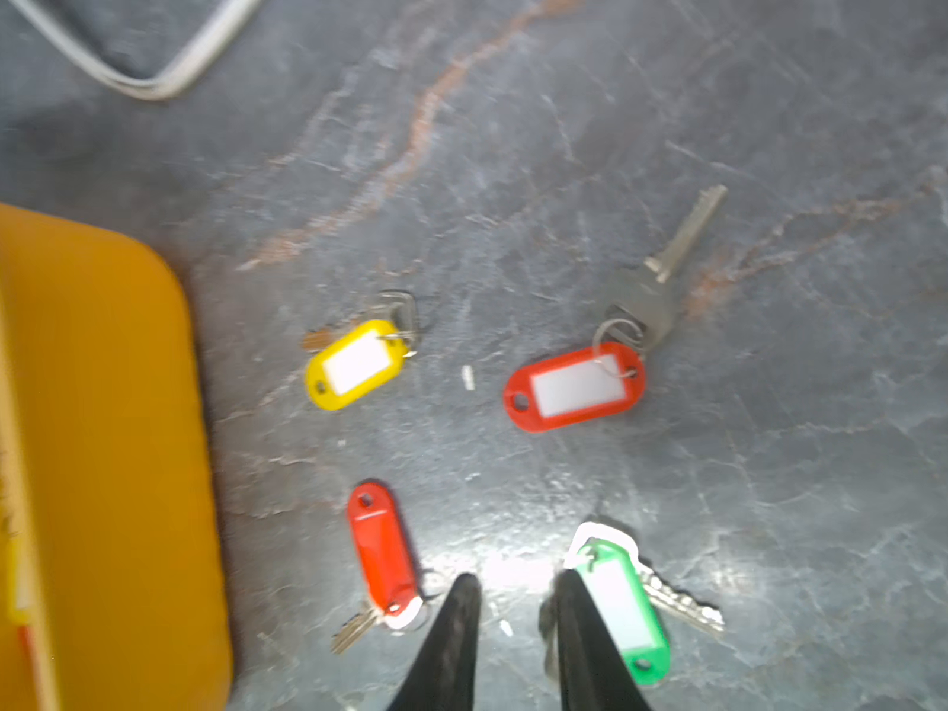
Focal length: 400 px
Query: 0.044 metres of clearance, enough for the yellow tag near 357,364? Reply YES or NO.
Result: YES.
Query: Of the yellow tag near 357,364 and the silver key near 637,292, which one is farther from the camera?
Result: yellow tag
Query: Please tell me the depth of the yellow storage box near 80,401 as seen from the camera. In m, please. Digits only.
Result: 0.129
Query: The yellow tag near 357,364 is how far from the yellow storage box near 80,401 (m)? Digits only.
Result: 0.084
